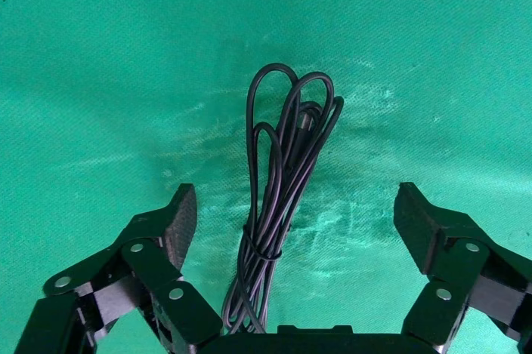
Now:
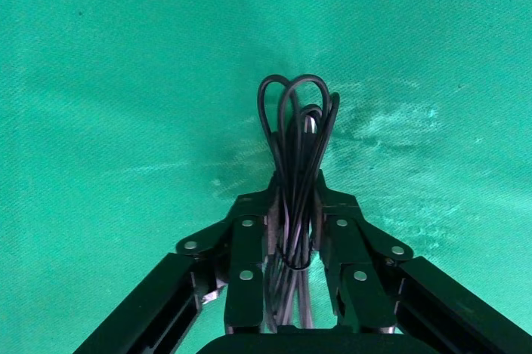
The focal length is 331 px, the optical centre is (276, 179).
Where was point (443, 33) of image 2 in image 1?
[393, 9]
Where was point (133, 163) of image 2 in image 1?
[78, 157]
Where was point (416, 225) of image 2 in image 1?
[379, 207]
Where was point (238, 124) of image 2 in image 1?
[185, 112]
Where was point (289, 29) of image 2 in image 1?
[231, 10]
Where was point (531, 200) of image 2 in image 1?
[491, 178]
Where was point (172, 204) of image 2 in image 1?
[124, 197]
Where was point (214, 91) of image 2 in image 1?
[158, 79]
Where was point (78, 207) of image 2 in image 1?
[25, 205]
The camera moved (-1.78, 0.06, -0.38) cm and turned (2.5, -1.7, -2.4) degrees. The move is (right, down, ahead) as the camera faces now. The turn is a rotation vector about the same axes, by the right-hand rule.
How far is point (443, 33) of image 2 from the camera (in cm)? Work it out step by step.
Match in image 1: (393, 9)
Lens distortion: small
Corrected for the turn = (393, 9) rotated by (-2.5, 1.7, 2.4) degrees = (408, 30)
Disparity in x = 408 - 443 = -35 px
Pixels from centre = 408 - 276 = 132 px
Depth = (focal length * move right - pixels from centre * move ahead) / disparity = (331 * (-1.78) - 132 * (-0.38)) / (-35) = (-589.18 - (-50.16)) / (-35) = -539.02 / (-35) = 15.4 cm
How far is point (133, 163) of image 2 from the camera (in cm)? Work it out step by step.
Match in image 1: (78, 157)
Lens distortion: small
Corrected for the turn = (78, 157) rotated by (-2.5, 1.7, 2.4) degrees = (92, 164)
Disparity in x = 92 - 133 = -41 px
Pixels from centre = 92 - 276 = -184 px
Depth = (focal length * move right - pixels from centre * move ahead) / disparity = (331 * (-1.78) - (-184) * (-0.38)) / (-41) = (-589.18 - 69.92) / (-41) = -659.1 / (-41) = 16.1 cm
